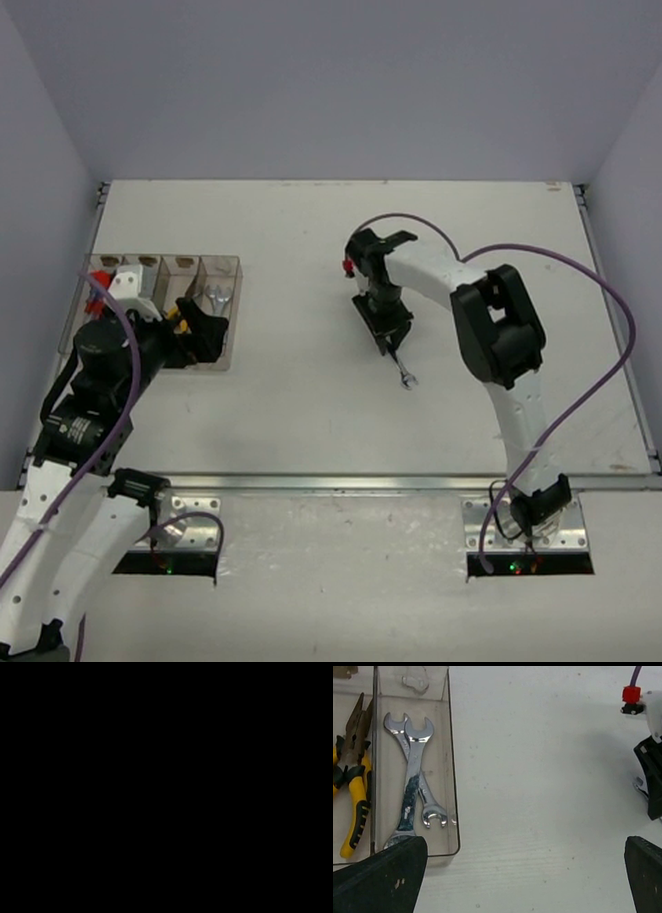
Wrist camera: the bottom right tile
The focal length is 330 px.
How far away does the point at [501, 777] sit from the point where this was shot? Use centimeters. 43.2 centimeters
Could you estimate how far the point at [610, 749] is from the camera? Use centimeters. 49.4 centimeters
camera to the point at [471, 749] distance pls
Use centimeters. 43.6 centimeters
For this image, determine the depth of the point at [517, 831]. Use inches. 16.1 inches
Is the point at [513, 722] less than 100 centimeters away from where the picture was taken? Yes
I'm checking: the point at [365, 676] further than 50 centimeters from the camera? No
